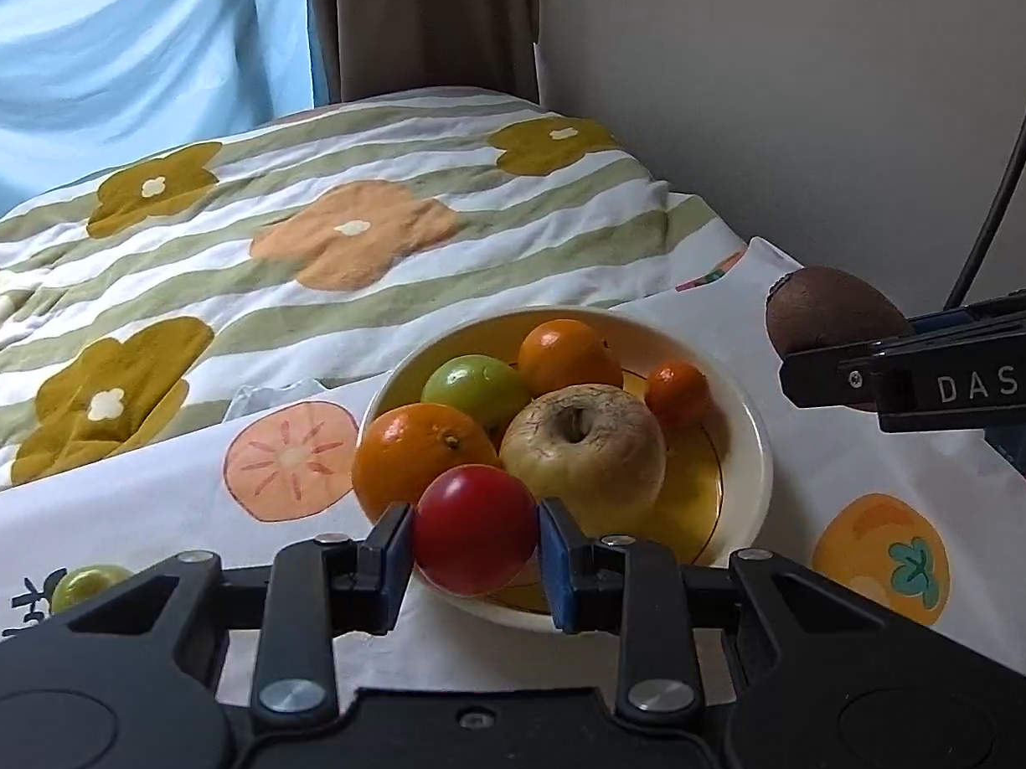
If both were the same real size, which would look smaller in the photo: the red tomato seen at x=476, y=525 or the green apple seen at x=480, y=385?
The green apple
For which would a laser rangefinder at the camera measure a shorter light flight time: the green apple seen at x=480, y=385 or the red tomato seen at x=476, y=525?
The red tomato
